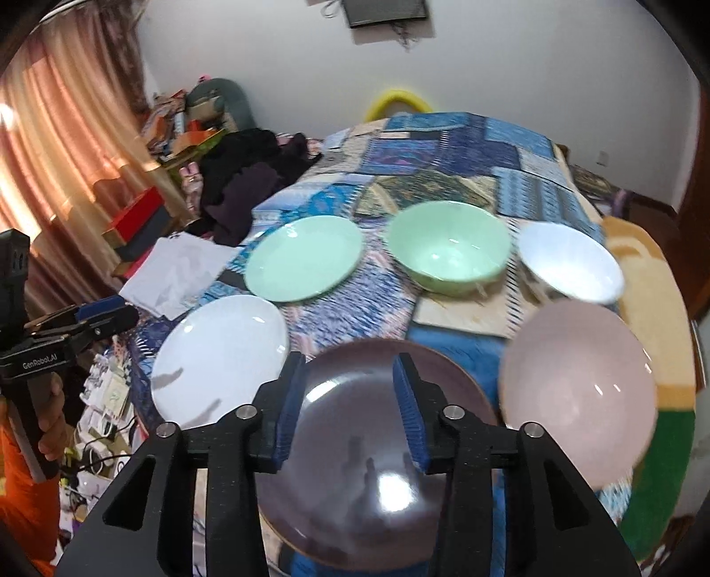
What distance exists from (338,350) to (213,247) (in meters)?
0.588

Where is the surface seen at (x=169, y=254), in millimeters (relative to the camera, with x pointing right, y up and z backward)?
(-558, 128, -725)

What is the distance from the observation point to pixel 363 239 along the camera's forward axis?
38.3cm

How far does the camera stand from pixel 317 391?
23.6cm

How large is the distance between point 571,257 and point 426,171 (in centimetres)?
32.4

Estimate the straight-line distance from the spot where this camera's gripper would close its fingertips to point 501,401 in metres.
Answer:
0.107

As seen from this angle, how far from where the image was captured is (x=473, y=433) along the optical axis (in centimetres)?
6.5

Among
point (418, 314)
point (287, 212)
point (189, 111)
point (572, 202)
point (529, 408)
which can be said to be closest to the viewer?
point (529, 408)

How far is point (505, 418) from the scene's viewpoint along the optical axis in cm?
14.2

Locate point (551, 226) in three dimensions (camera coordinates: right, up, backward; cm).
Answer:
(26.3, 8.8, -27.4)

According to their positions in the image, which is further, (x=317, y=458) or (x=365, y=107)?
(x=365, y=107)

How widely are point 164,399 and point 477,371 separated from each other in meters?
0.334

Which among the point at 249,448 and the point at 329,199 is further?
the point at 329,199

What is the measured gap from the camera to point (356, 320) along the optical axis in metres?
0.280

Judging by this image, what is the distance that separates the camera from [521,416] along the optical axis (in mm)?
161

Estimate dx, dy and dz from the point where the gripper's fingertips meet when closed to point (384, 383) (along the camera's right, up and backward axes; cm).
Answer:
(3.1, -4.0, -9.8)

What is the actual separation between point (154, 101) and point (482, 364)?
7.975 feet

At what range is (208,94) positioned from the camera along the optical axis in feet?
3.900

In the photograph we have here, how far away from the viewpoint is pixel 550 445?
5.4cm

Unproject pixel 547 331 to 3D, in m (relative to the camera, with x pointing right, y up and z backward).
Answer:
(0.168, -0.031, -0.185)

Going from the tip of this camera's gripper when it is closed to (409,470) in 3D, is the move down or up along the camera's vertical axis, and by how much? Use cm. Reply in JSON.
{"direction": "down", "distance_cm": 9.5}

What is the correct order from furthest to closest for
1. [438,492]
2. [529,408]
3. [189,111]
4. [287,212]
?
[189,111] → [287,212] → [529,408] → [438,492]

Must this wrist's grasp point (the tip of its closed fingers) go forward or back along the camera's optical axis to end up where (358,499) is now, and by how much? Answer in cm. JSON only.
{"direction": "forward", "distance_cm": 3.5}

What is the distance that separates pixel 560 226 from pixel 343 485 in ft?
1.240

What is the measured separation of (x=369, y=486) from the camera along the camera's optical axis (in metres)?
0.170

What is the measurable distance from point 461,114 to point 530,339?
72.9cm

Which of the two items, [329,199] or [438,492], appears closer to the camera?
[438,492]
